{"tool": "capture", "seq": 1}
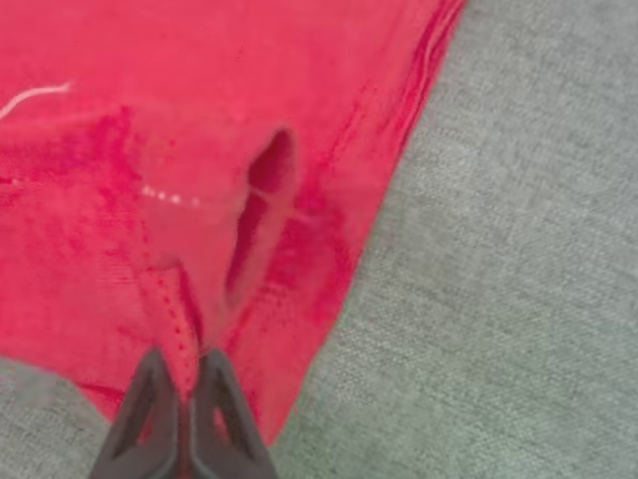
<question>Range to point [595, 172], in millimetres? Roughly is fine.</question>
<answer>154</answer>
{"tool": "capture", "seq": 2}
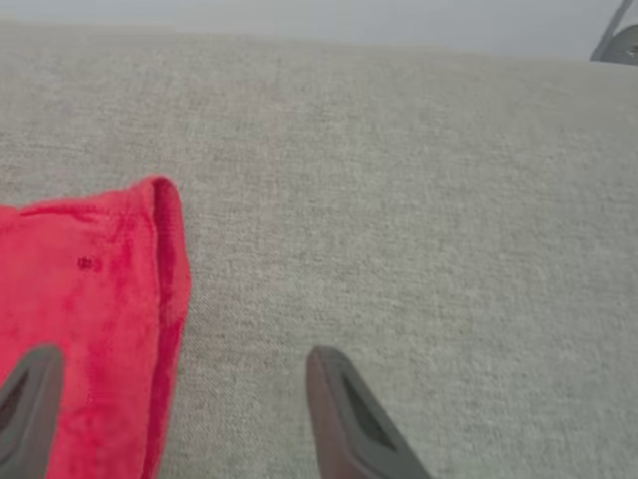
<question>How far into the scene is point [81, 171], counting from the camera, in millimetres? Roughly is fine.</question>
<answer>210</answer>
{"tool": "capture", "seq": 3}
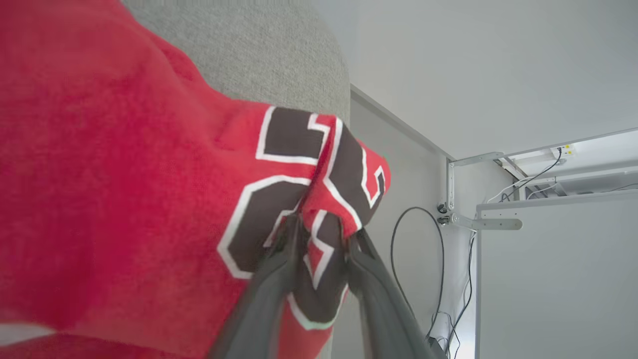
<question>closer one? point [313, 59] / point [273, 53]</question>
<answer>point [273, 53]</answer>
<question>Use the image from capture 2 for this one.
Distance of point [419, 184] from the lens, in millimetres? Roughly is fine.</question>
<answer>233</answer>
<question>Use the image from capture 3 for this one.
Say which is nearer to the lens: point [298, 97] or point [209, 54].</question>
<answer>point [209, 54]</answer>
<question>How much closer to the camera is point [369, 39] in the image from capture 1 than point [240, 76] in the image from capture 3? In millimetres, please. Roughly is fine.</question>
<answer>39</answer>
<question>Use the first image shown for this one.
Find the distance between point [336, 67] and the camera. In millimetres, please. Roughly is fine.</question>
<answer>147</answer>
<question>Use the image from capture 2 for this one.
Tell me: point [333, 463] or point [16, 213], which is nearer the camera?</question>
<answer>point [333, 463]</answer>
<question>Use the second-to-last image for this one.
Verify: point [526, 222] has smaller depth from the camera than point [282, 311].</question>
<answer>No.</answer>
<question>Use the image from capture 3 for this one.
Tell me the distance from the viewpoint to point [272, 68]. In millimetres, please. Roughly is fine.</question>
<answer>215</answer>
